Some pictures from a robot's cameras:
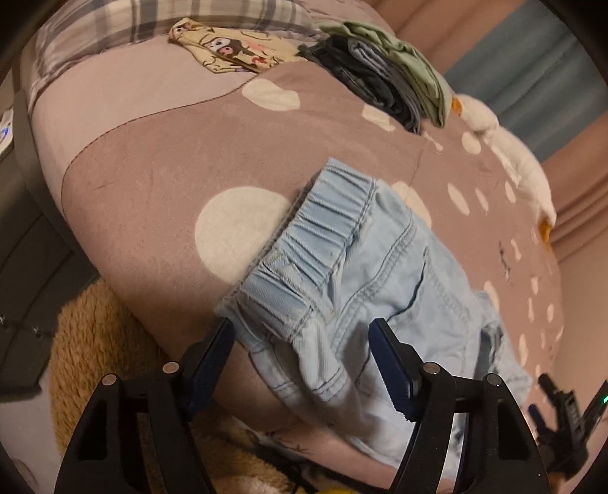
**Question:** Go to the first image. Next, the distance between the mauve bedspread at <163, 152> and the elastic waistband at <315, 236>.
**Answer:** Roughly 12.4 centimeters.

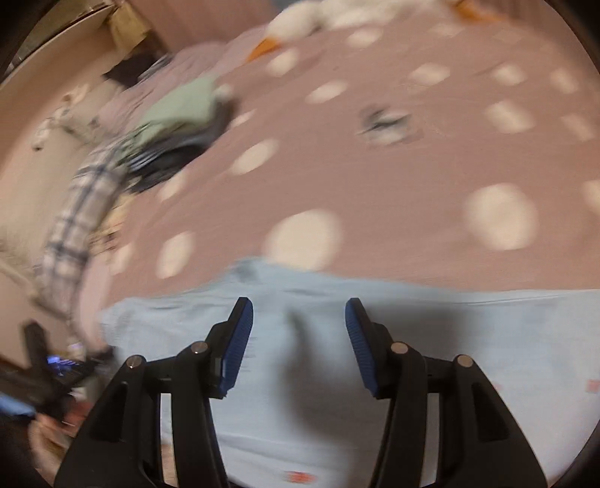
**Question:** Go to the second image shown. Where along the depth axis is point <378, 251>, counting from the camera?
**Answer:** The camera is 18.1 centimeters from point <378, 251>.

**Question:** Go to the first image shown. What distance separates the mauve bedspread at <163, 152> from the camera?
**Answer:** I'd estimate 13.1 centimeters.

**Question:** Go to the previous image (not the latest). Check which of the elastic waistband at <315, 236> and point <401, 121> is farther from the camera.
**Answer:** Looks like point <401, 121>.

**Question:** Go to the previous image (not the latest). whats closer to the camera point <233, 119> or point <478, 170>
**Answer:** Point <233, 119> is nearer.

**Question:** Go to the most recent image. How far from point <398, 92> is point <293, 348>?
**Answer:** It's about 37.5 centimeters.

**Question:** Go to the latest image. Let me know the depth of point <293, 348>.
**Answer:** Roughly 16.6 centimeters from the viewpoint.

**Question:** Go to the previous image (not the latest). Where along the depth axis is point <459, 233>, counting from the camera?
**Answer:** Estimated at 27.7 centimeters.

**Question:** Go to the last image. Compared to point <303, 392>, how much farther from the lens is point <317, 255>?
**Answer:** By about 5.6 centimeters.

